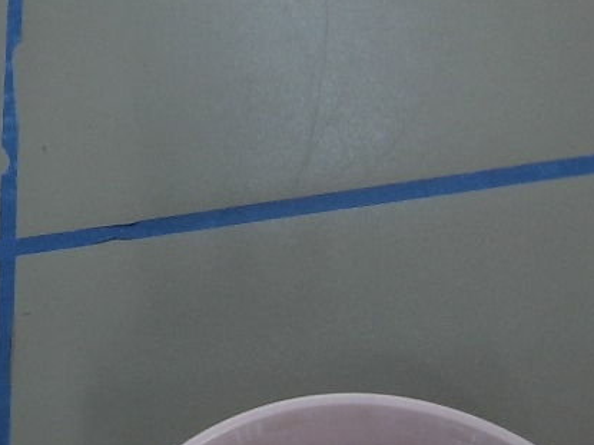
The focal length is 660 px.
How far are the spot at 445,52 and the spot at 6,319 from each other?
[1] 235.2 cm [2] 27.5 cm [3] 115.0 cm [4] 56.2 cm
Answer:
2
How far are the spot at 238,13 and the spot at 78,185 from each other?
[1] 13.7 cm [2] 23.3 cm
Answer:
1
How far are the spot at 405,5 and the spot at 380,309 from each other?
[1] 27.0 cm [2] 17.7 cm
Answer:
2
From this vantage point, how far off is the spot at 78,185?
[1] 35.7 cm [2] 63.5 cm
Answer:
1
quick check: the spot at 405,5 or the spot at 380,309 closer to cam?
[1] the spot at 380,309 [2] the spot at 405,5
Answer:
1
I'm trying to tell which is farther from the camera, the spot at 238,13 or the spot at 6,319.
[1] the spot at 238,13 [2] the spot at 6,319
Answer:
1
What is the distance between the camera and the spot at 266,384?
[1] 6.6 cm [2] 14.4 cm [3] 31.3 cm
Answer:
3
